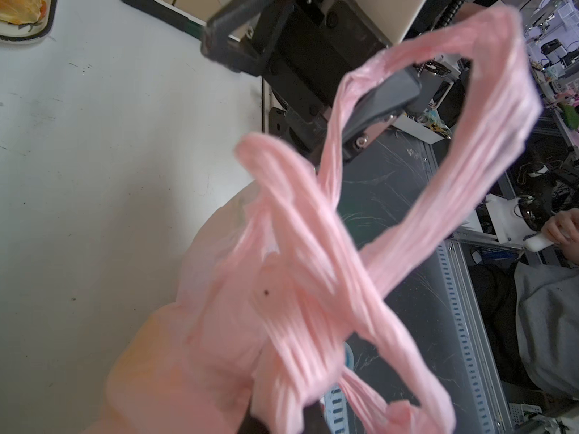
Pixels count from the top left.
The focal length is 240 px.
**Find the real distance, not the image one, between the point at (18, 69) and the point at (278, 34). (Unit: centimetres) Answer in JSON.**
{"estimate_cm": 37.0}

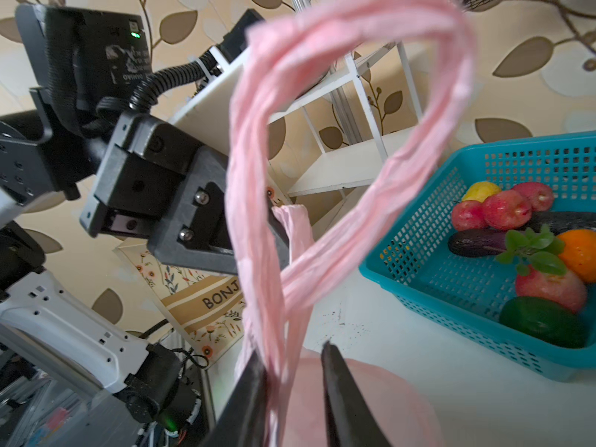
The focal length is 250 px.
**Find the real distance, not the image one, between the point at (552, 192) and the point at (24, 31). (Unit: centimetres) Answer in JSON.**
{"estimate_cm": 63.4}

